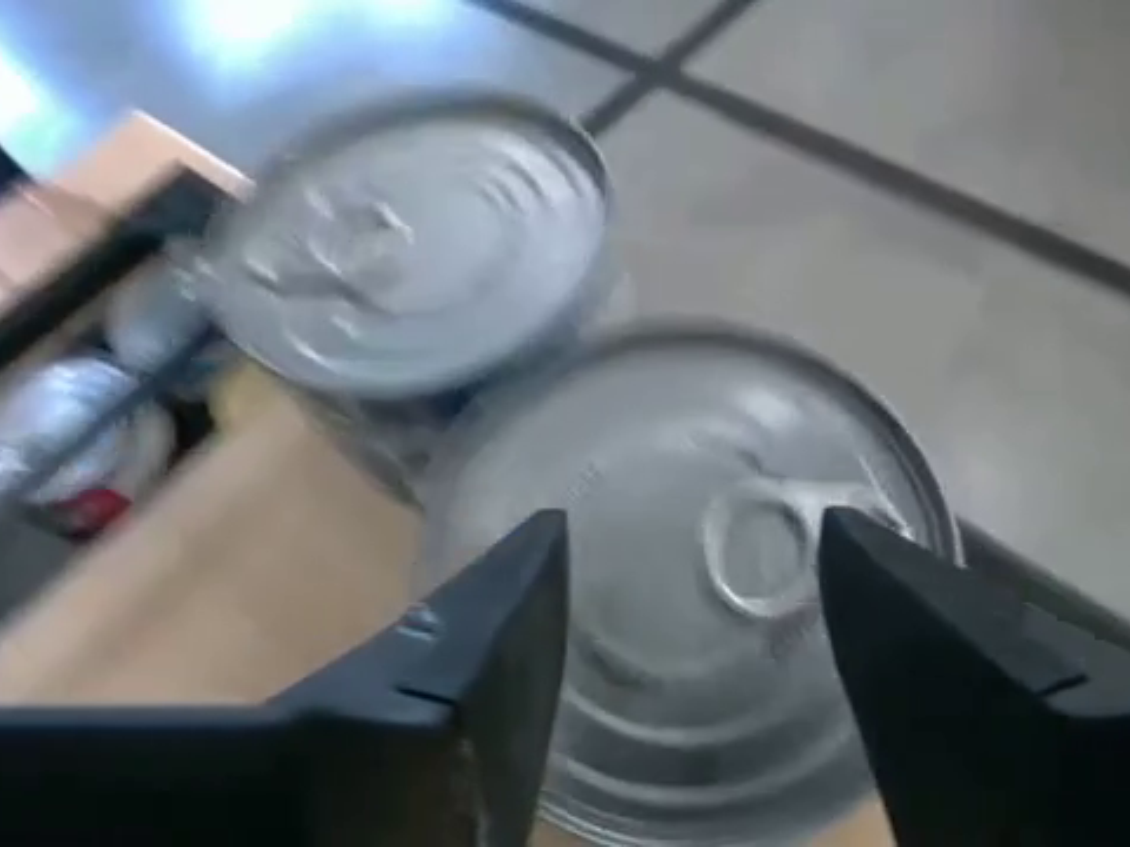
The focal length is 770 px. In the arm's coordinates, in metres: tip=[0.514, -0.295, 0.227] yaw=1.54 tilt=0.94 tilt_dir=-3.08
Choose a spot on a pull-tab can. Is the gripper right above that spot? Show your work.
Pull-tab can: pixel (712, 587)
Going straight down, the gripper lands at: (716, 570)
Error right in the picture: about 0.000 m
Error up in the picture: about -0.002 m
Picture right, in the arm's axes = (cos(yaw), sin(yaw)) = (cos(1.54), sin(1.54)) = (0.031, 1.000)
Picture up, in the arm's axes = (-sin(yaw), cos(yaw)) = (-1.000, 0.031)
Move = error right * picture right + error up * picture up = 0.000 * (0.031, 1.000) + (-0.002) * (-1.000, 0.031) = (0.002, 0.000) m
Target = tip + move = (0.514, -0.295) + (0.002, 0.000) = (0.516, -0.295) m
Distance to move = sqrt(0.002^2 + 0.000^2) = 0.002 m
Lined up (within 0.02 m)? 0.002 < 0.02, so yes
